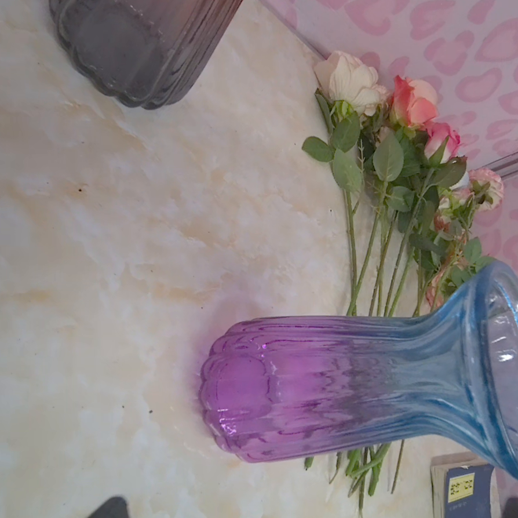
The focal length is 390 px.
1. If you convert top-origin pixel y to y-up coordinates using y' = height - y, which has the smaller y', the white rose at column 346, row 76 or the blue book at column 459, row 473?
The blue book
2. From the camera's viewpoint, should the purple-blue vase at column 312, row 386 be moved left or right to close the sideways gap to the blue book at column 459, row 473?
Right
3. If a box is put right beside the purple-blue vase at column 312, row 386 on its left-hand side in the picture, is it horizontally closer to the blue book at column 459, row 473 than the purple-blue vase at column 312, row 386 is?
No
4. If I add a logo on one half, which half makes it overlap the white rose at column 346, row 76, right or left?
Right
